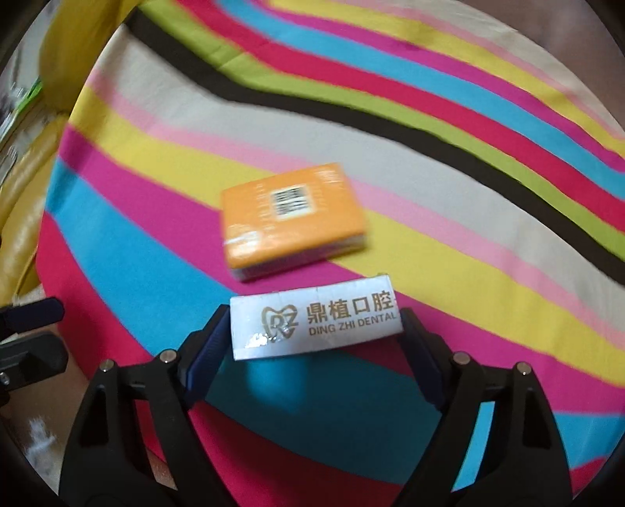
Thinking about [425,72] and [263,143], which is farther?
[425,72]

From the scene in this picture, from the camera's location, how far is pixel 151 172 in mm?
175

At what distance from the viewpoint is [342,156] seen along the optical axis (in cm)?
17.6

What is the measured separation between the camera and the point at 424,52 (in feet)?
0.83

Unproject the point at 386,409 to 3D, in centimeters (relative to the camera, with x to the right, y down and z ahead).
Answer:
(3.6, 8.2, 9.5)

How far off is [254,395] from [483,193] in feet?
0.71

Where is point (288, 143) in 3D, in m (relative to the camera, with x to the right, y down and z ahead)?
(-0.022, -0.084, 0.185)

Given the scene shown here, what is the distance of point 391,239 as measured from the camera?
0.463ft

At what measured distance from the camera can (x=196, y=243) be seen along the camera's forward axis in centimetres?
14.1

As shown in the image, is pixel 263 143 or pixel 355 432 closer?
pixel 355 432

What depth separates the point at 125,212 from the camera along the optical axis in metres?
0.15

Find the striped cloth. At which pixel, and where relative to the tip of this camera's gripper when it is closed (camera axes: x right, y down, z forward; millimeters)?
(469, 242), offset (104, -38, 11)

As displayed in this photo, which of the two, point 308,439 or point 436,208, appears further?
point 436,208

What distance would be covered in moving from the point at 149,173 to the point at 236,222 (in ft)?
0.46

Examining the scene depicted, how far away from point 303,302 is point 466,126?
0.864ft

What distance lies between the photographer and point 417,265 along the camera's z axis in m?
0.13

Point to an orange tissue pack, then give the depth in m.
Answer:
(293, 218), 0.114 m

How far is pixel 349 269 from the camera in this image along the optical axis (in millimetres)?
132

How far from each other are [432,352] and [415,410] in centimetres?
5.0
